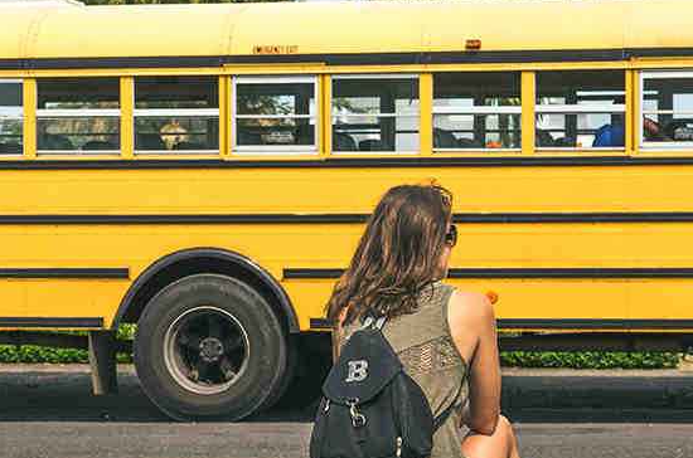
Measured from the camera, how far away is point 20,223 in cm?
1295

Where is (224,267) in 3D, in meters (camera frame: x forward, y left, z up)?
(12.81, 0.86, -0.27)

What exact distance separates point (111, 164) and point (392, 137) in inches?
79.1

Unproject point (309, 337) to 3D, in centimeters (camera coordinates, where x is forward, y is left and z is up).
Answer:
(1307, 27, -79)

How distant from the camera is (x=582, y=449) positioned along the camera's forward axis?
423 inches

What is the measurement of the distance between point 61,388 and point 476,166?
4.78m

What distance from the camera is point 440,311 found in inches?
223

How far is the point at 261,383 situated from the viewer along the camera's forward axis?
12627mm

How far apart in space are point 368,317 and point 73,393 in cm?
978

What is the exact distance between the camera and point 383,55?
12.5 metres

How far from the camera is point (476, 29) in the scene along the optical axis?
12.4 metres

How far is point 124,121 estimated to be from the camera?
42.1ft

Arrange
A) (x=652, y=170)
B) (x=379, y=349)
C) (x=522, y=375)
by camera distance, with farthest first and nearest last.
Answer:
(x=522, y=375) → (x=652, y=170) → (x=379, y=349)

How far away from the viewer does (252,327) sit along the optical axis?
41.5ft

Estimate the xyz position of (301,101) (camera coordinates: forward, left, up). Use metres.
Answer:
(12.67, 0.31, 0.89)

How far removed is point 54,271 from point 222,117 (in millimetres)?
1638

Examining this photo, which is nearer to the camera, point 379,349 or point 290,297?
point 379,349

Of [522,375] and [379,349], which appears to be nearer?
[379,349]

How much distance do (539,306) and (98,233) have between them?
3172mm

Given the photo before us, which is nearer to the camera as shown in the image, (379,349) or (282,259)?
(379,349)

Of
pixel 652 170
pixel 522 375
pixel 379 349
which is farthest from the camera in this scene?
pixel 522 375

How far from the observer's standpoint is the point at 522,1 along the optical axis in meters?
12.6

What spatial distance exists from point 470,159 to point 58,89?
2.98 m
